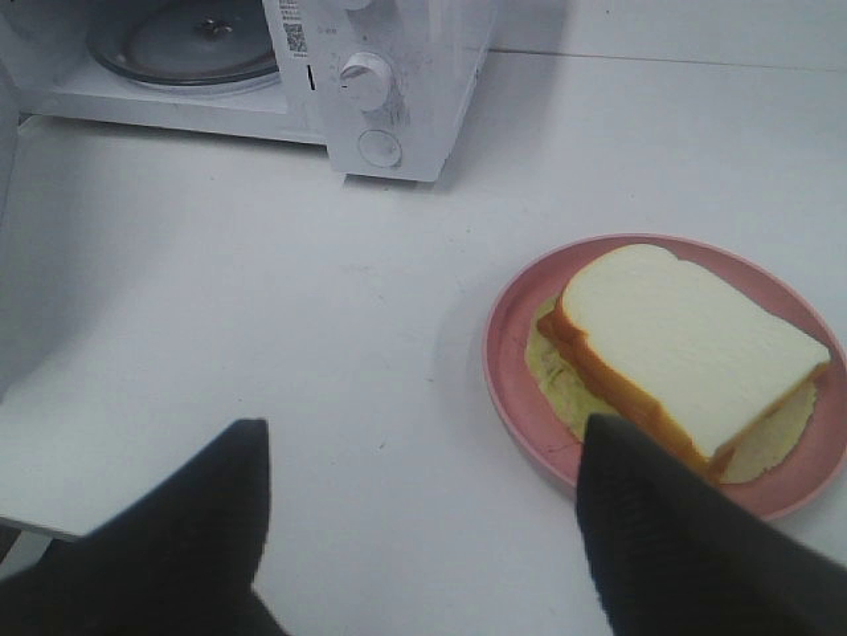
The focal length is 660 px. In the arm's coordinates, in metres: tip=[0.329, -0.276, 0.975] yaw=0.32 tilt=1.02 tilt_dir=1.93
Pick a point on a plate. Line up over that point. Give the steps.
Plate: pixel (510, 378)
Going straight down, the gripper lands: below the image
Gap right in the image ≈ 0.047 m
Gap up in the image ≈ 0.161 m
Image right, in the arm's axes = (cos(yaw), sin(yaw)) = (cos(0.32), sin(0.32)) = (0.949, 0.315)
Image up, in the arm's axes = (-sin(yaw), cos(yaw)) = (-0.315, 0.949)
Move = gap right × image right + gap up × image up = 0.047 × (0.949, 0.315) + 0.161 × (-0.315, 0.949) = (-0.006, 0.168) m
Goal = tip + move = (0.329, -0.276) + (-0.006, 0.168) = (0.323, -0.108) m
Distance to move = √((-0.006)² + 0.168²) = 0.168 m
Lined up before the move (within 0.02 m)? 0.168 ≥ 0.02, so no
